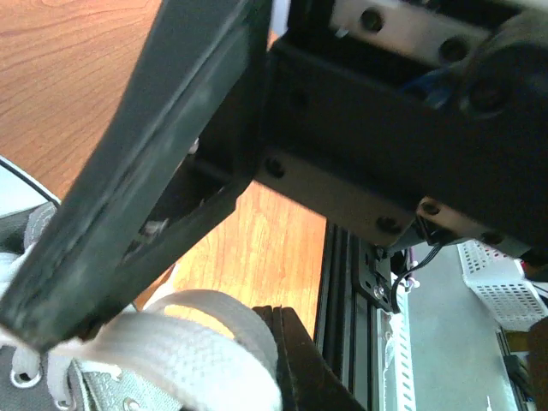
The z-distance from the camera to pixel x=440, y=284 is 57.5 centimeters.
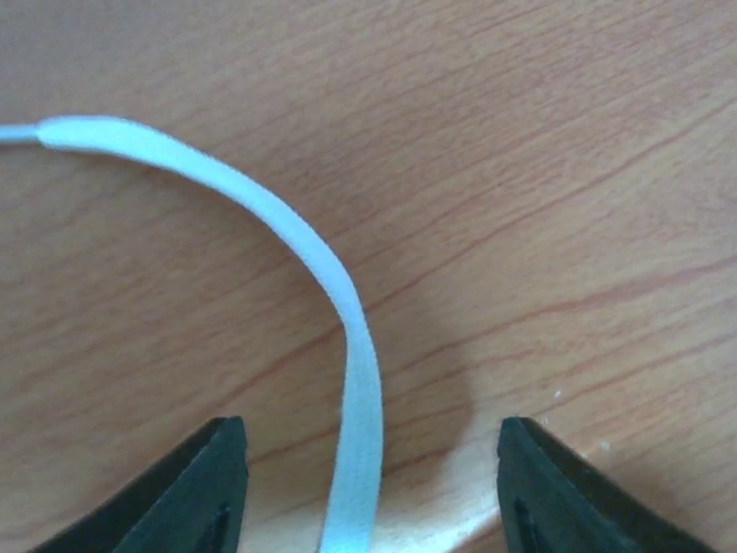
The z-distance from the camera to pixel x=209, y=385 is 10.2 centimeters.
